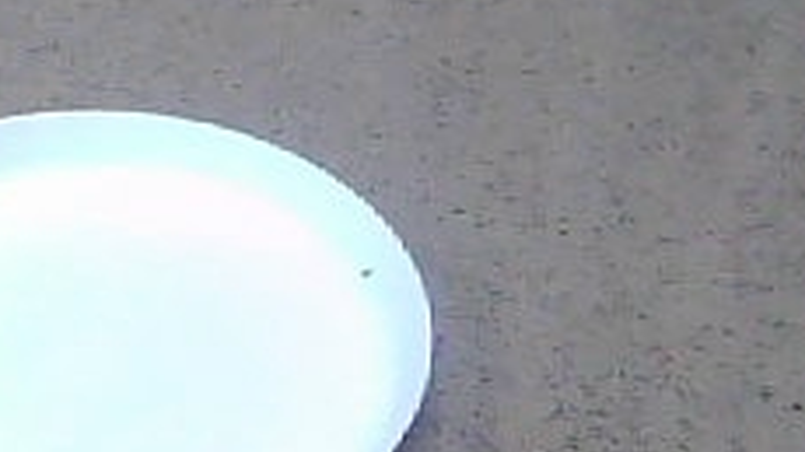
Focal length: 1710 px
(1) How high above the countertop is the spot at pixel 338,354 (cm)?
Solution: Around 0.0 cm.
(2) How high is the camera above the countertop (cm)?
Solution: Around 32.3 cm.
